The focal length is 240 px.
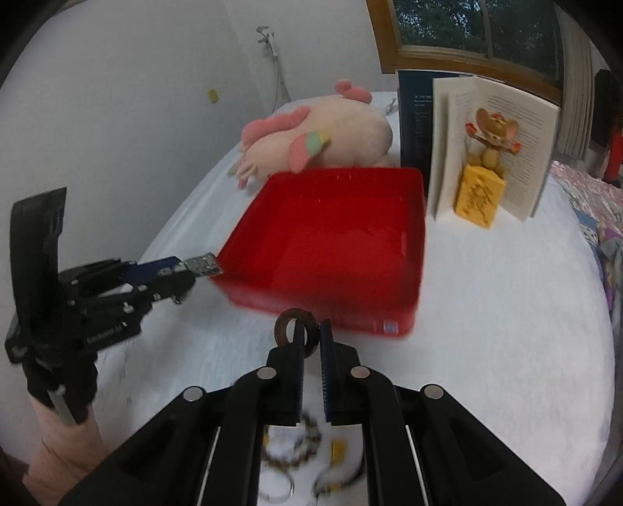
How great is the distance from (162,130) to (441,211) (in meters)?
1.329

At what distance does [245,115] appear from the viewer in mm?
1456

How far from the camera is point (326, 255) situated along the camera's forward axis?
341 mm

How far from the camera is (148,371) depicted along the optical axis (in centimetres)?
29.7

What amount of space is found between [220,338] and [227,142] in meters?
1.491

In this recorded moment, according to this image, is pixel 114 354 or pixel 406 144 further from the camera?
pixel 114 354

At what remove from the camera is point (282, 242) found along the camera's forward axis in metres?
0.381

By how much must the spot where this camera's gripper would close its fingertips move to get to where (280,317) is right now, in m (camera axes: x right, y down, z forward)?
(-0.018, -0.006, 0.007)

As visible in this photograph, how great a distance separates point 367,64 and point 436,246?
1620 mm

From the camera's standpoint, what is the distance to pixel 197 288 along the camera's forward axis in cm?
37.4

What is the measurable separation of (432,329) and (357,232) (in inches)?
7.15

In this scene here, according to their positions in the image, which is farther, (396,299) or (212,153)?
(212,153)

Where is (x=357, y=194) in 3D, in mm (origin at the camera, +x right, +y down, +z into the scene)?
(78, -119, 379)

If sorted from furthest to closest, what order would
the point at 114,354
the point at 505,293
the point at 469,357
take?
the point at 114,354, the point at 505,293, the point at 469,357

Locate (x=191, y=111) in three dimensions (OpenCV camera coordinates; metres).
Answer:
(-0.702, -0.912, 1.065)

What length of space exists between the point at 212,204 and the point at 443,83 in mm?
529

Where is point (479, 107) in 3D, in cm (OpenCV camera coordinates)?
(23.0, -21.6, 20.9)

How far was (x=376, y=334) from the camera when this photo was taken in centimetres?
24.7

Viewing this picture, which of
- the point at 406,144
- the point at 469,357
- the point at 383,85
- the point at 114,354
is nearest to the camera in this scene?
the point at 469,357

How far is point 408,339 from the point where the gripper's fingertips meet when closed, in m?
0.158

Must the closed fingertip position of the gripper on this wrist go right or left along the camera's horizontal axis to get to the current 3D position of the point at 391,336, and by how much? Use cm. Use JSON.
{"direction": "right", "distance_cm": 8.6}

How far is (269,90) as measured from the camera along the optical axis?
4.858ft

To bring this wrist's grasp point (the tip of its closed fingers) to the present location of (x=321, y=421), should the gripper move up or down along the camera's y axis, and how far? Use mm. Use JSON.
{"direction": "down", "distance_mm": 124}

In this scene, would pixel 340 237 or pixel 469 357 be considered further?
pixel 340 237

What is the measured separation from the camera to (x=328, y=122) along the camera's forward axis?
0.343 m

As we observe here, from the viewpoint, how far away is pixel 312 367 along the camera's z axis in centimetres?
25.0

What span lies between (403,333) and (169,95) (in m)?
1.495
